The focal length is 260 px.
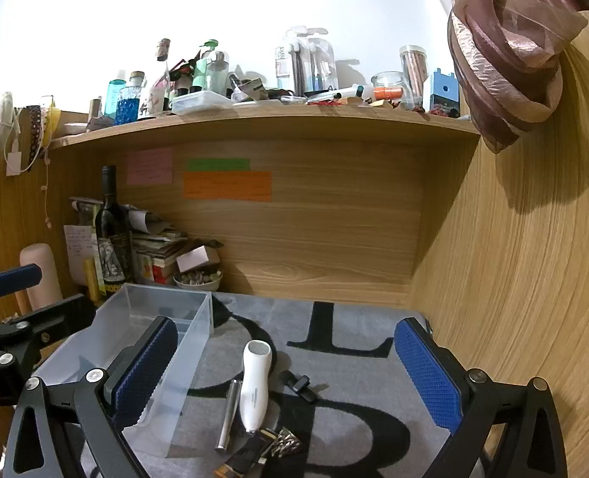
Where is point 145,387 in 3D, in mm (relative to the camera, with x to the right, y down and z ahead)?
(-51, 51, 68)

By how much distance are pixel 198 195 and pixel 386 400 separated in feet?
1.751

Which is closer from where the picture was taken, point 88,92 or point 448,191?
point 448,191

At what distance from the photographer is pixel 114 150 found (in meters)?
0.529

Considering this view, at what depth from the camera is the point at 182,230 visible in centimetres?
58.0

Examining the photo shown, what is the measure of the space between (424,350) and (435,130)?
0.310 m

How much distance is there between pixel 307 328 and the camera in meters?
0.439

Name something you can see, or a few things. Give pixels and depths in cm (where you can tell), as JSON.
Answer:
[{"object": "wooden wall", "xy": [524, 285]}, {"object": "small metal clip", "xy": [287, 443], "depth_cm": 19.8}, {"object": "metal cylinder", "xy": [227, 416], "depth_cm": 23.0}, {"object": "clear plastic bin", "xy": [190, 323]}, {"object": "small black clip", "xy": [300, 386], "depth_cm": 28.1}]

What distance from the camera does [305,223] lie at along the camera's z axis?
54.3 cm

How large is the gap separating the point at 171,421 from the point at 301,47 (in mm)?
624

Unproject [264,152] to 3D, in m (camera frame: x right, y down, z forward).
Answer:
(-0.061, -0.179, 0.516)

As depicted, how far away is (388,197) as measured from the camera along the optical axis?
0.506 meters

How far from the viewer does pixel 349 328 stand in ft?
1.435

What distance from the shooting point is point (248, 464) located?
0.170m

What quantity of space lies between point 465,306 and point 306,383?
23.5 cm

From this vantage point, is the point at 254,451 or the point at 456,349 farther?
the point at 456,349

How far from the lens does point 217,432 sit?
218 mm
